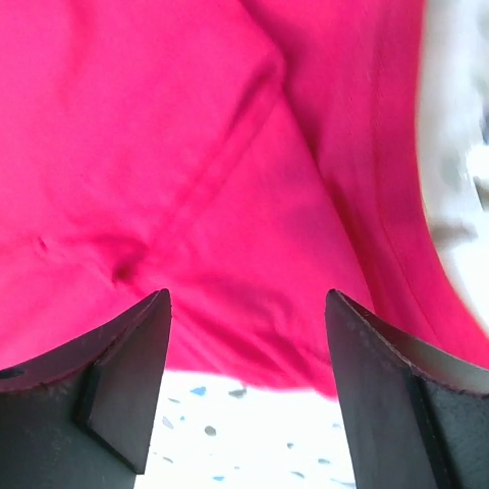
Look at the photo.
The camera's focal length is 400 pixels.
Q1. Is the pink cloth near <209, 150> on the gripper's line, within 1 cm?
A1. nope

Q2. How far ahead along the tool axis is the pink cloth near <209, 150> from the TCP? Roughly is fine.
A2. 0.08 m

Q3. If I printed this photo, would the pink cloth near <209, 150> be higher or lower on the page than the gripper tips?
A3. higher

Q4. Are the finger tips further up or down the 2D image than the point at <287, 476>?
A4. up

